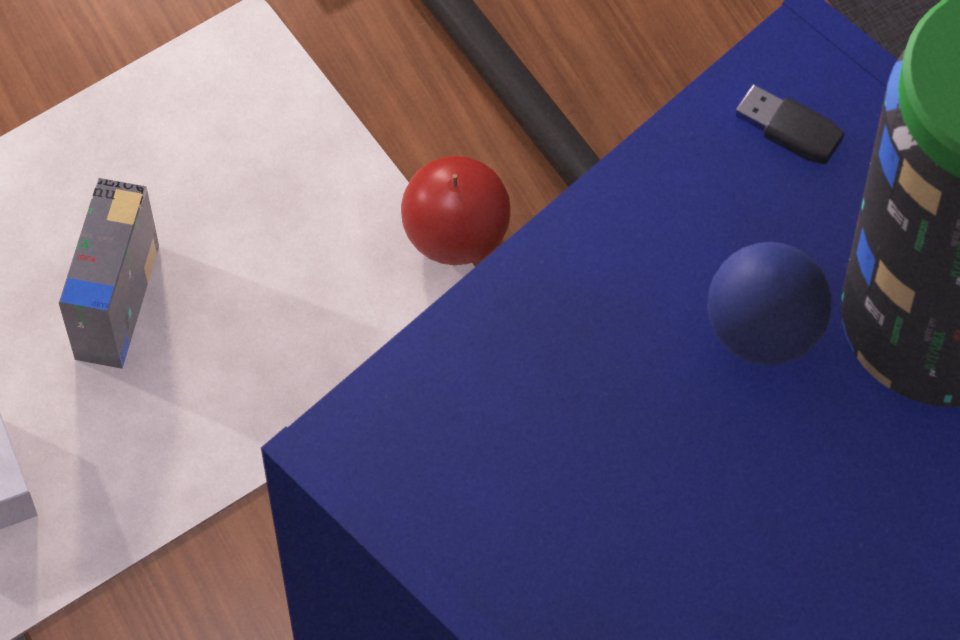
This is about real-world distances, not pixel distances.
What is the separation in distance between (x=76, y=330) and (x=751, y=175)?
2.351ft

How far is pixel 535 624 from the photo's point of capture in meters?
0.908

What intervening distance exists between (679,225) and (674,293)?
26mm

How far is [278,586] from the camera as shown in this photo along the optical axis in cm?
159.6

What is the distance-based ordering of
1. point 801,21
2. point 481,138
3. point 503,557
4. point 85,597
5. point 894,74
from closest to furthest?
1. point 894,74
2. point 503,557
3. point 801,21
4. point 85,597
5. point 481,138

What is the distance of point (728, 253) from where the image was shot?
969mm

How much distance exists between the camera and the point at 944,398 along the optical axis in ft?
3.051

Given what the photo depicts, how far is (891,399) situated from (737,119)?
0.381 feet

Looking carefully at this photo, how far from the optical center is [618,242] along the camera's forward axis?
971 millimetres

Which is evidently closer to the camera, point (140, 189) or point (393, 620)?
point (393, 620)

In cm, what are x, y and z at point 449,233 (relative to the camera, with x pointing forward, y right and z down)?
(164.1, -1.7, -4.9)

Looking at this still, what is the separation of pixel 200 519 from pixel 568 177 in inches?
11.61

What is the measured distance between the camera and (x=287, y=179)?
171.3cm

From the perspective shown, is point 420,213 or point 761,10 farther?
point 761,10

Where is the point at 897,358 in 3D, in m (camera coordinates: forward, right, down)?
(0.919, 0.132, 0.012)

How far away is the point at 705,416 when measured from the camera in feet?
3.087

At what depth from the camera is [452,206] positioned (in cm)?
163.9
